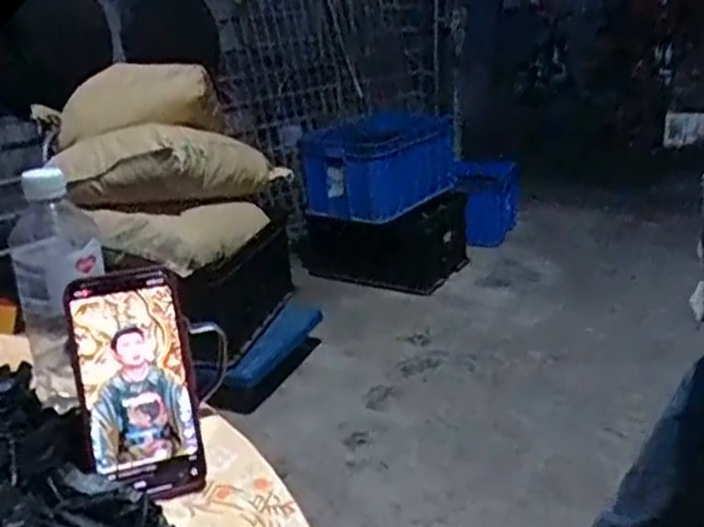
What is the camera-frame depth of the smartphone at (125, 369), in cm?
49.1
